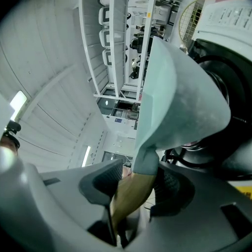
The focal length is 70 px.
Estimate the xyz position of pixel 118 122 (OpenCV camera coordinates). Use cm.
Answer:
(-45.8, -23.5, 479.5)

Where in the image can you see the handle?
(131,194)

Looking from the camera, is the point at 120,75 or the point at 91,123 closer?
the point at 120,75

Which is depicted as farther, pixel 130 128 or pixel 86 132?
pixel 130 128

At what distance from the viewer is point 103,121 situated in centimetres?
381.6

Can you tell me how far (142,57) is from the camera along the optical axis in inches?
29.09

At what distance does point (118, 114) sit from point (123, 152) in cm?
253.7

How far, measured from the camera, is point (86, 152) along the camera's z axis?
2.591 metres

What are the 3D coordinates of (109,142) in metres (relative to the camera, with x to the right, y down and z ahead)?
(-0.996, 1.009, 4.448)

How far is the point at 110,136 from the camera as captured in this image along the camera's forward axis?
14.935 ft

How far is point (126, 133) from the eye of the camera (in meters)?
4.441

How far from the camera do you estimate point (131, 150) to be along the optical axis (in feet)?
13.412

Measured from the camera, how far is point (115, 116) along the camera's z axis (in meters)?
5.144

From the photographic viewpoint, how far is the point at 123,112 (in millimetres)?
5205

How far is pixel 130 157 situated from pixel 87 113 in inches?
124.55

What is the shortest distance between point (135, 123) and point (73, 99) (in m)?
3.440

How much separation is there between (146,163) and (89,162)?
4086mm

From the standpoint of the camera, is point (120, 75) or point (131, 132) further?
point (131, 132)

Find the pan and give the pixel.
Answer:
[178, 93]
